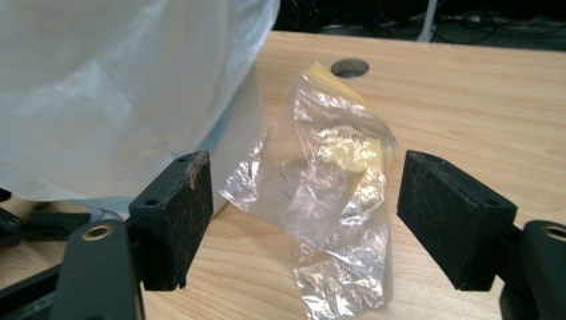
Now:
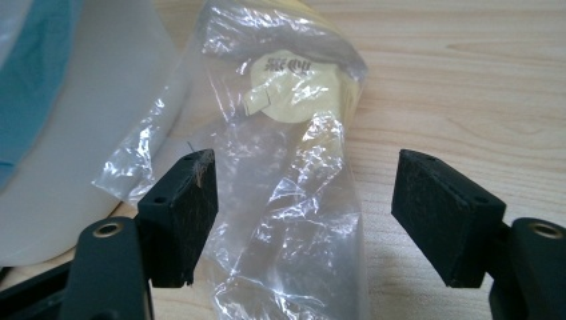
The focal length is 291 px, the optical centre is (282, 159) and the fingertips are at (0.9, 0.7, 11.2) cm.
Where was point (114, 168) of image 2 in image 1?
[232, 183]
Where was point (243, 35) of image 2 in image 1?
[320, 111]
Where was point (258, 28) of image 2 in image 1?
[329, 107]
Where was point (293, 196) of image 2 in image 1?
[355, 212]
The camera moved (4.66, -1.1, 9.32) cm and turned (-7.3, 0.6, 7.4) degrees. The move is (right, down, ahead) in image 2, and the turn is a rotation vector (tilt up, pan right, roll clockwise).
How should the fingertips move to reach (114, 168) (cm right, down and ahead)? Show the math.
In image 1: (232, 183)
Lens distortion: small
Corrected for the turn = (232, 183) rotated by (7.3, -0.6, -7.4) degrees = (230, 152)
Shift in x = 230 − 114 = 116 px
Pixels from centre = 230 − 282 = -52 px
Depth = (focal length × move right − pixels from centre × move ahead) / shift = (291 × 4.66 − (-52) × 9.32) / 116 = (1356.06 − (-484.64)) / 116 = 1840.7 / 116 = 15.9 cm
Right of the camera = (x − centre x) × depth / focal length = (114 − 282) × 15.9 / 291 = -9.2 cm
Down from the camera = (y − centre y) × depth / focal length = (168 − 159) × 15.9 / 291 = 0.5 cm
Offset = (right, down, depth) − fingertips = (-9.2, 0.5, 15.9) − (0.9, 0.7, 11.2) = (-10.1, -0.2, 4.7) cm
Between the fingers? no
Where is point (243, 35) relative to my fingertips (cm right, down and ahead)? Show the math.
In image 1: (320, 111)
Lens distortion: small
Corrected for the turn = (320, 111) rotated by (7.3, -0.6, -7.4) degrees = (309, 68)
Shift in x = 309 − 243 = 66 px
Pixels from centre = 309 − 282 = 27 px
Depth = (focal length × move right − pixels from centre × move ahead) / shift = (291 × 4.66 − 27 × 9.32) / 66 = (1356.06 − 251.64) / 66 = 1104.42 / 66 = 16.7 cm
Right of the camera = (x − centre x) × depth / focal length = (243 − 282) × 16.7 / 291 = -2.2 cm
Down from the camera = (y − centre y) × depth / focal length = (35 − 159) × 16.7 / 291 = -7.1 cm
Offset = (right, down, depth) − fingertips = (-2.2, -7.1, 16.7) − (0.9, 0.7, 11.2) = (-3.1, -7.8, 5.5) cm
Between the fingers? no
